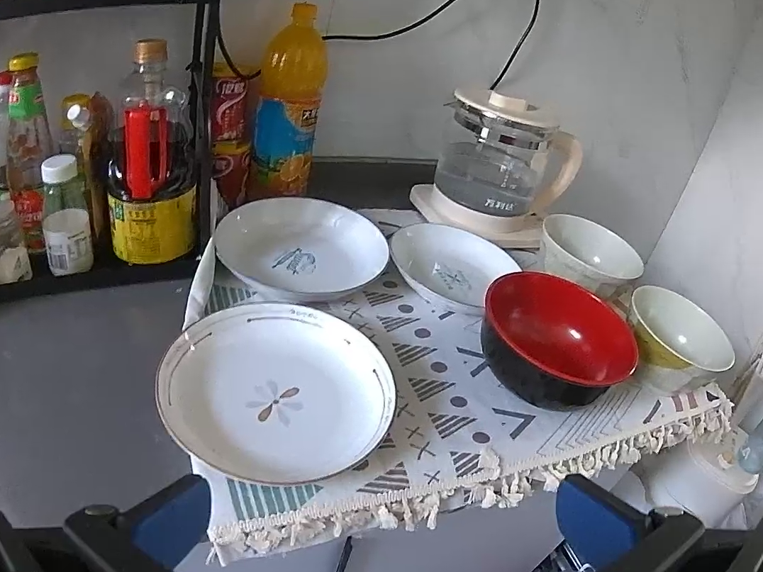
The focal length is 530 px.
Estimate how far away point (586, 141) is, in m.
0.94
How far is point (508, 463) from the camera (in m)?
0.47
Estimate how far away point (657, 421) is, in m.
0.56
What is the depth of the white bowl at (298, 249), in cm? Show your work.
Actual size ≈ 20.3 cm
Edge pixels: (215, 249), (388, 249)
Size in the image = 388 − 215 = 173 px
Depth = focal length × actual size ÷ size in the image = 530 × 20.3 ÷ 173 = 62.2 cm
